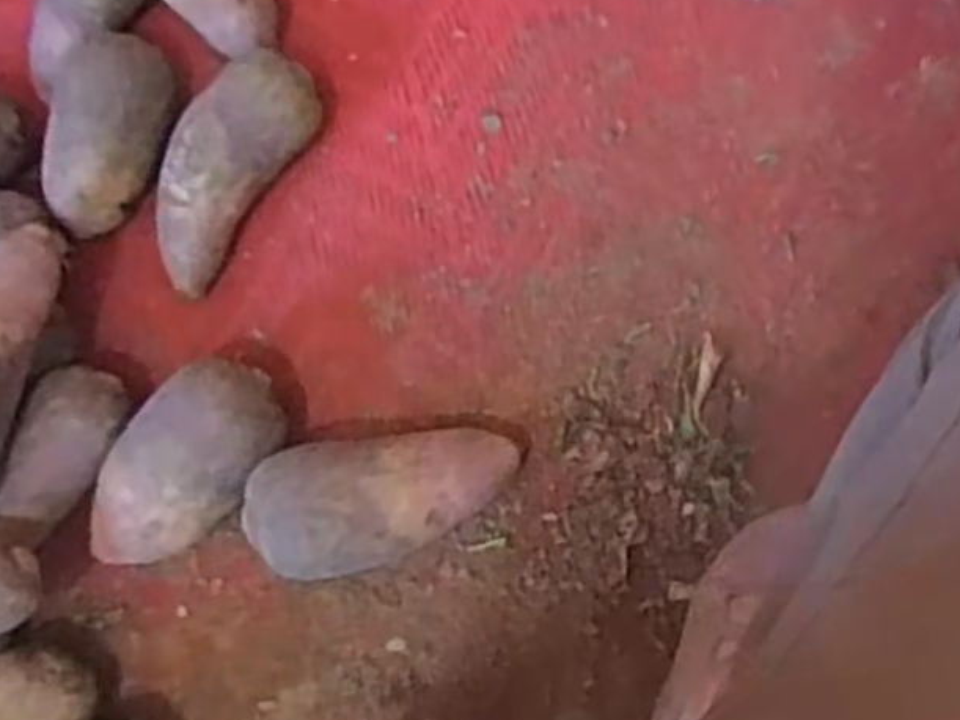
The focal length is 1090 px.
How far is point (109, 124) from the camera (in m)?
0.707
